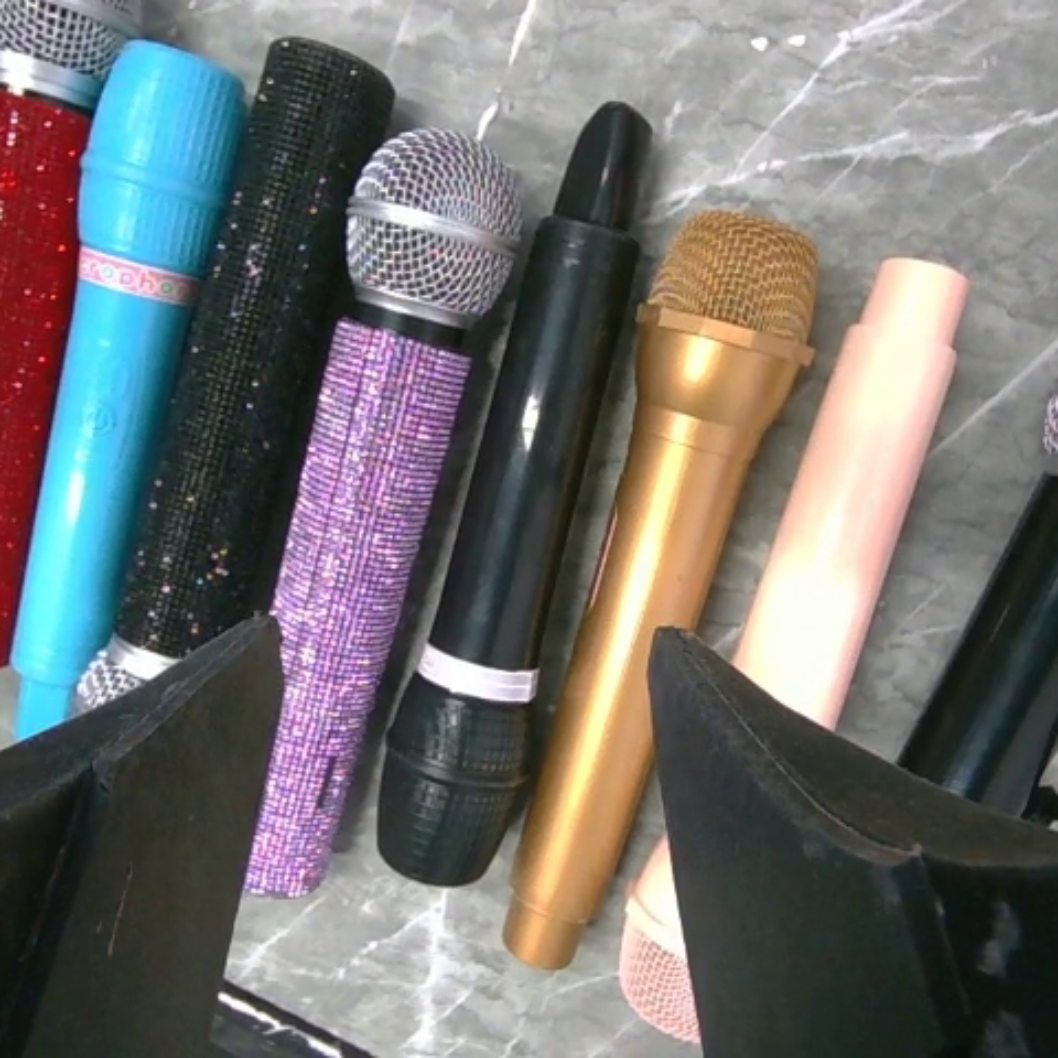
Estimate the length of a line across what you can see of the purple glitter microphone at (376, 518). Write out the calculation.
Real size: about 23.7 cm
Endpoints: (305, 893), (451, 131)
Size in the image = sqrt((451 - 305)^2 + (893 - 131)^2) = 776 px
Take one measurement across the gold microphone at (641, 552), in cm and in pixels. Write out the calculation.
Real size: about 21.1 cm
Endpoints: (514, 885), (768, 222)
Size in the image = sqrt((768 - 514)^2 + (885 - 222)^2) = 710 px
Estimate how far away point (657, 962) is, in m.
0.28
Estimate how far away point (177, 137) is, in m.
0.28
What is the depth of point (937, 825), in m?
0.07
